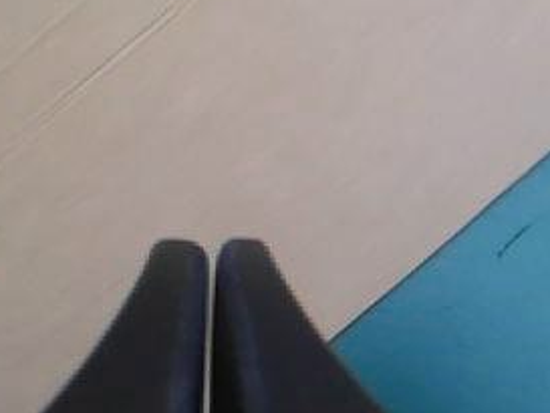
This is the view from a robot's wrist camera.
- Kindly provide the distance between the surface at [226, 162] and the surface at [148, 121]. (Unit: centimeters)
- Approx. 2.6 centimeters
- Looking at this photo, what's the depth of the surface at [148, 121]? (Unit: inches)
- Approx. 11.1 inches
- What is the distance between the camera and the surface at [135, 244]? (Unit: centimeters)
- Approx. 27.7 centimeters
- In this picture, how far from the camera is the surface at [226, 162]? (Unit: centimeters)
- Approx. 27.8 centimeters
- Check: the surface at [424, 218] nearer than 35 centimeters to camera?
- Yes
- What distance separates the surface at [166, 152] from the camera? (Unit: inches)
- Approx. 11.0 inches
